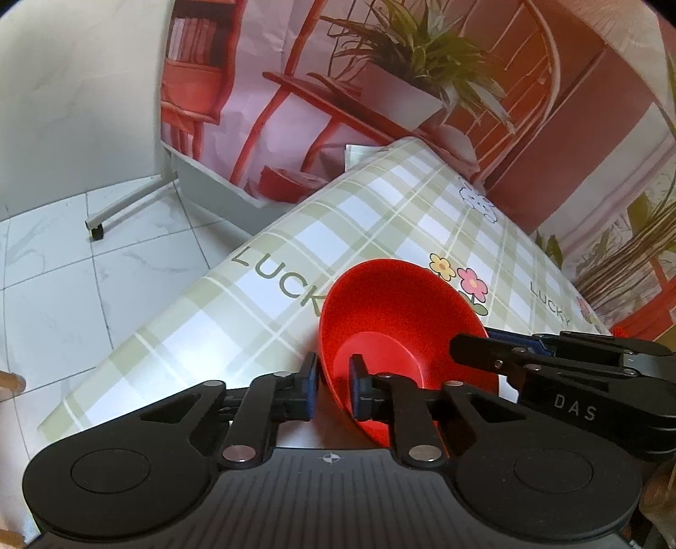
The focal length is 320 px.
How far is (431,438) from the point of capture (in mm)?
64

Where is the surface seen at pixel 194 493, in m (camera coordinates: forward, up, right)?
(0.044, -0.038, -0.025)

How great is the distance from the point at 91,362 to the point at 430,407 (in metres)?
0.73

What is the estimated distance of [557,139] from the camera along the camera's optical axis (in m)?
0.35

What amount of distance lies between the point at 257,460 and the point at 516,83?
513 mm

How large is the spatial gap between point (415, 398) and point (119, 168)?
1051 millimetres

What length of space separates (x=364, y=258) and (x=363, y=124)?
1.244 ft

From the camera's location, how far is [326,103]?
0.51 m

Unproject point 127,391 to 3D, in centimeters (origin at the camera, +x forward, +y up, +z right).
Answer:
(13.3, -5.6, -10.6)

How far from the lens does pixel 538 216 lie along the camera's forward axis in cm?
45.3

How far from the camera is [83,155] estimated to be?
657 millimetres

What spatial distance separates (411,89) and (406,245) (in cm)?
32.2

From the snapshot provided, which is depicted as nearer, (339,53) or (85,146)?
(339,53)

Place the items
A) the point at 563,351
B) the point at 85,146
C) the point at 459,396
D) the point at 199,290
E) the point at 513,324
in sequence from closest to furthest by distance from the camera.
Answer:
the point at 459,396, the point at 563,351, the point at 199,290, the point at 513,324, the point at 85,146

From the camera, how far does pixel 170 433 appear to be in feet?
0.20

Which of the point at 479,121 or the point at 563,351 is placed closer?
the point at 563,351

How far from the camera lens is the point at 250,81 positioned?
51.7cm

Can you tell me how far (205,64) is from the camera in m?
0.50

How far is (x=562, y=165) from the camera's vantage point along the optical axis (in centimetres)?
37.0

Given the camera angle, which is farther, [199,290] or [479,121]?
[479,121]

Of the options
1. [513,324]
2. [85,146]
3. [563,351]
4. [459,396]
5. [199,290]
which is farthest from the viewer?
[85,146]

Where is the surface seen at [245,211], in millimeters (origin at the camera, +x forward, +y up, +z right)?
(713, 172, -200)

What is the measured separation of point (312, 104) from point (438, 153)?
0.822 feet
